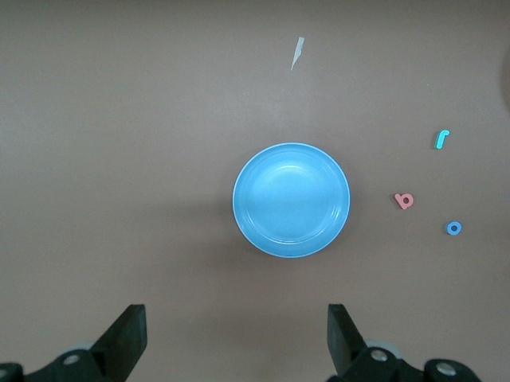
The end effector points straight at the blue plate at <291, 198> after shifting 6.9 cm right and 2.2 cm up.
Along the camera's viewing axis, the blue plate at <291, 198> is 54.0 cm out.
